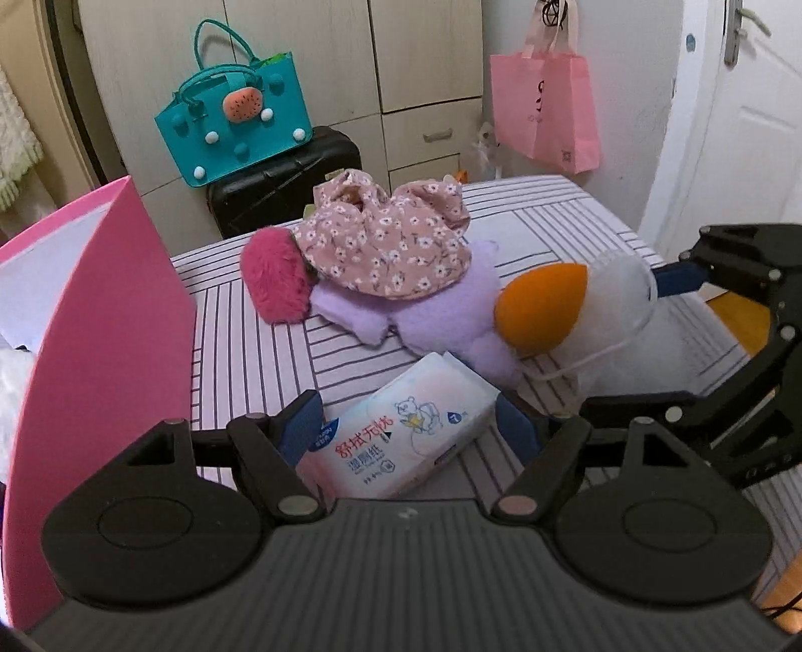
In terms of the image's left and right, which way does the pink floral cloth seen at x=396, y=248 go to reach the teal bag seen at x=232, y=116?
left

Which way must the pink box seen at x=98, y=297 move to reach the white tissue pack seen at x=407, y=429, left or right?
right

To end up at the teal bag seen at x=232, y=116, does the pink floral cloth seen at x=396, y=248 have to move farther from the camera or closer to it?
farther

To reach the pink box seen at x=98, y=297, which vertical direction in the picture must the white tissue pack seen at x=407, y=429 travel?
up

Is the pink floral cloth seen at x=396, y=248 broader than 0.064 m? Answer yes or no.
yes

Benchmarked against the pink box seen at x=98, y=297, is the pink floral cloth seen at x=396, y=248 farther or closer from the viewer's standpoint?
farther

